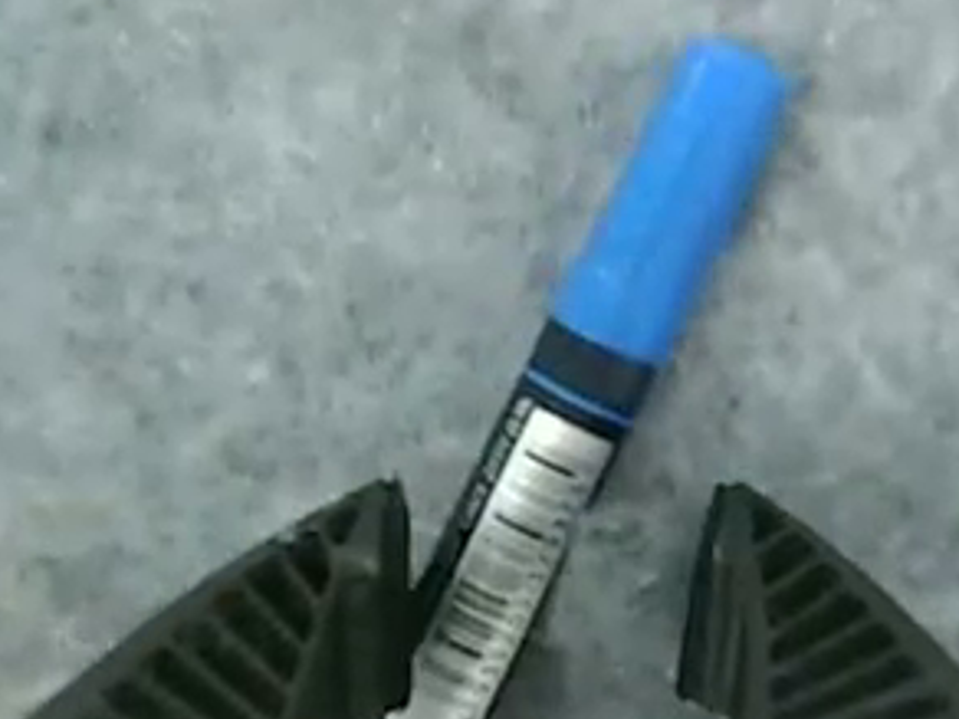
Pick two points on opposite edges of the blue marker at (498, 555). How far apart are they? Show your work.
Actual size ≈ 1.0 cm
Edges: (448, 530), (554, 583)
Size in the image = sqrt((554 - 448)^2 + (583 - 530)^2) = 119 px
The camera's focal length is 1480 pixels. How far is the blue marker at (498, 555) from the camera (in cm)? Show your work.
Distance = focal length * actual size / size in the image = 1480 * 1.0 / 119 = 12.4 cm
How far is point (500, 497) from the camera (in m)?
0.118
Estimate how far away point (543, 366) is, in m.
0.116
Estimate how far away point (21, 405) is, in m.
0.131
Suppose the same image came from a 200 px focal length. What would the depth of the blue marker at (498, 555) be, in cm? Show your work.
Distance = focal length * actual size / size in the image = 200 * 1.0 / 119 = 1.7 cm
